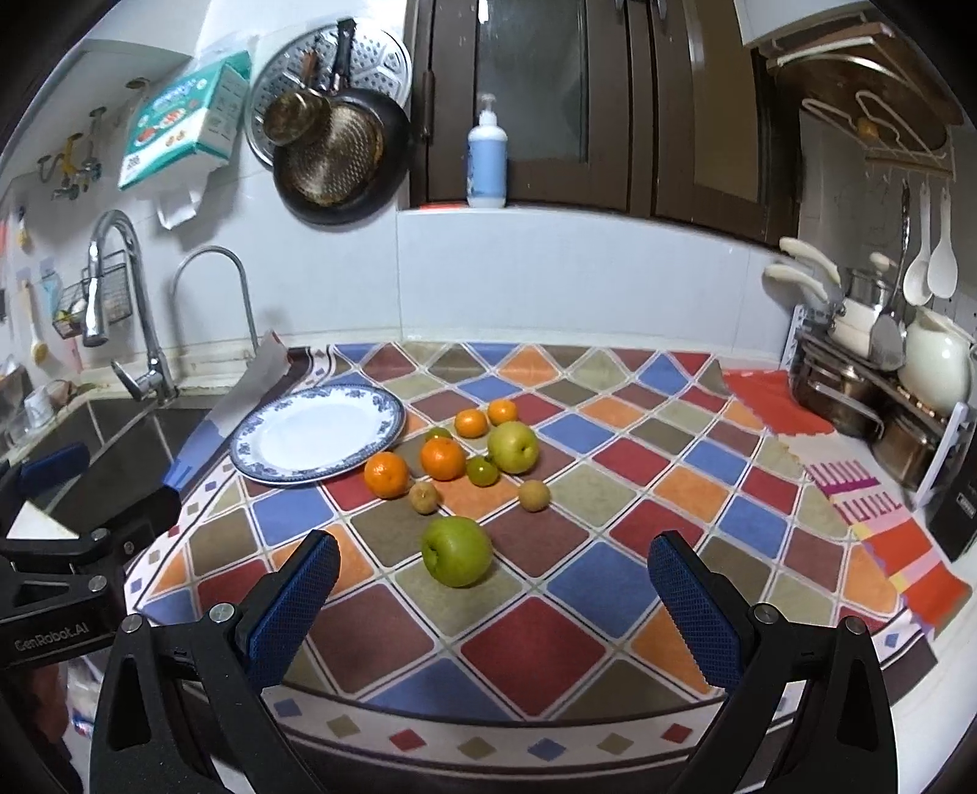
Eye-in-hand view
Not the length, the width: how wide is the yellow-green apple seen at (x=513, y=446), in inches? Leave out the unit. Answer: 2.0
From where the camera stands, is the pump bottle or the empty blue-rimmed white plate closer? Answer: empty blue-rimmed white plate
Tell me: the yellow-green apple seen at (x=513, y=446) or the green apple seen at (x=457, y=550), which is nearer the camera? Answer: green apple
